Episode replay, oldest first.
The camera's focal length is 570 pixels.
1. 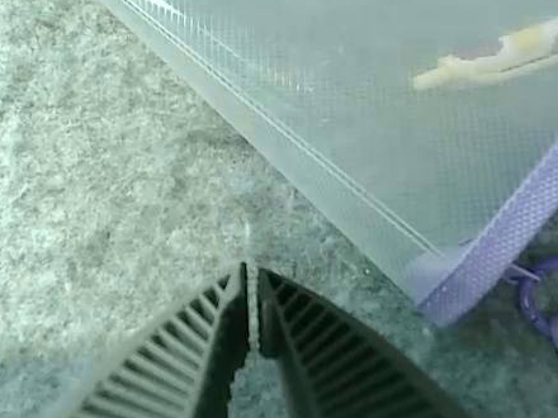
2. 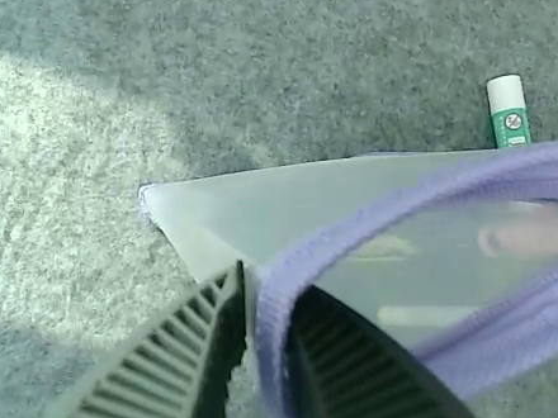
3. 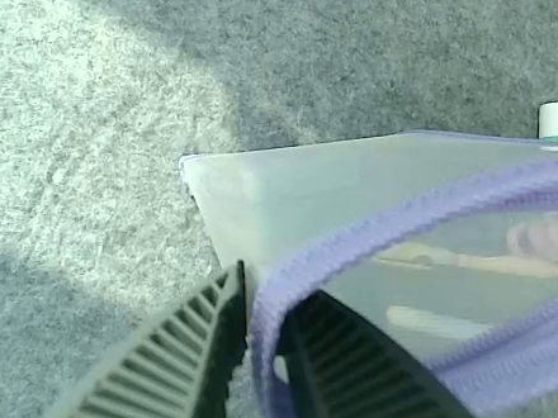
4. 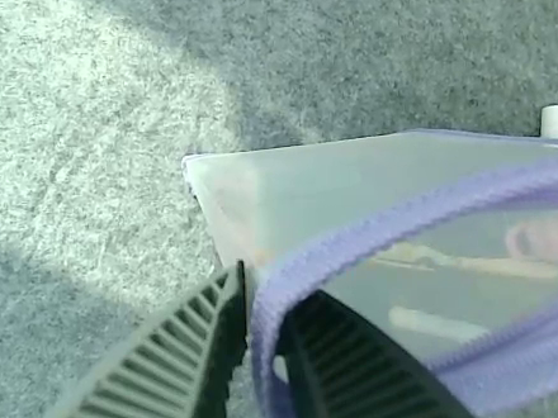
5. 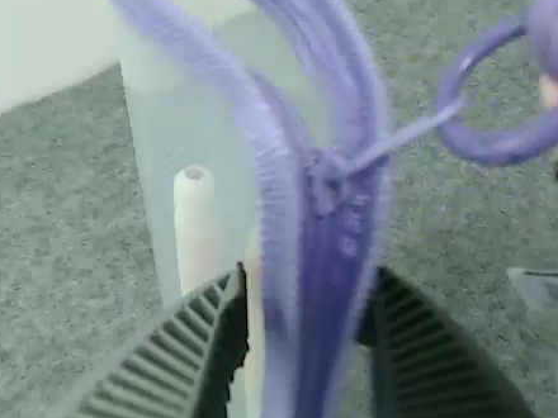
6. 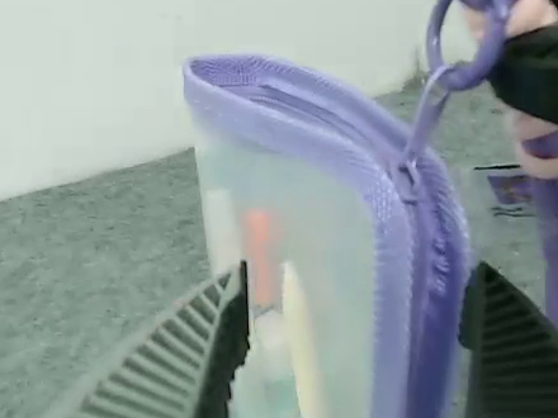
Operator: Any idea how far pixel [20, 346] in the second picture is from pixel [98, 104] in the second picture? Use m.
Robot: The distance separating pixel [20, 346] in the second picture and pixel [98, 104] in the second picture is roughly 0.125 m.
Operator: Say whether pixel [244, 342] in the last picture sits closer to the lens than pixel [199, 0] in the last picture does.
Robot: Yes
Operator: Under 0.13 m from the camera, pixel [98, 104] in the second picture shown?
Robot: No
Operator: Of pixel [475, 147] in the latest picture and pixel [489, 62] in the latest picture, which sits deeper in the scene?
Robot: Given pixel [475, 147] in the latest picture and pixel [489, 62] in the latest picture, the farther one from the lens is pixel [475, 147] in the latest picture.
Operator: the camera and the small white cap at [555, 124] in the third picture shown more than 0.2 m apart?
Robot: Yes
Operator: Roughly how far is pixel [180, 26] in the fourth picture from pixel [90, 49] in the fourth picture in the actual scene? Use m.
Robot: In the real scene, pixel [180, 26] in the fourth picture and pixel [90, 49] in the fourth picture are separated by 0.047 m, point to point.
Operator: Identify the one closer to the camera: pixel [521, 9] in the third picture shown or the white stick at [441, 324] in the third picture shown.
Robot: Between the white stick at [441, 324] in the third picture shown and pixel [521, 9] in the third picture shown, the nearer to the camera turns out to be the white stick at [441, 324] in the third picture shown.
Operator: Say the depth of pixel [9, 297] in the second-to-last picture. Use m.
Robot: Relative to the camera, pixel [9, 297] in the second-to-last picture sits at a depth of 0.323 m.
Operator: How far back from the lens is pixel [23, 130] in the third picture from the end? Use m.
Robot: Pixel [23, 130] in the third picture from the end sits 0.280 m from the camera.
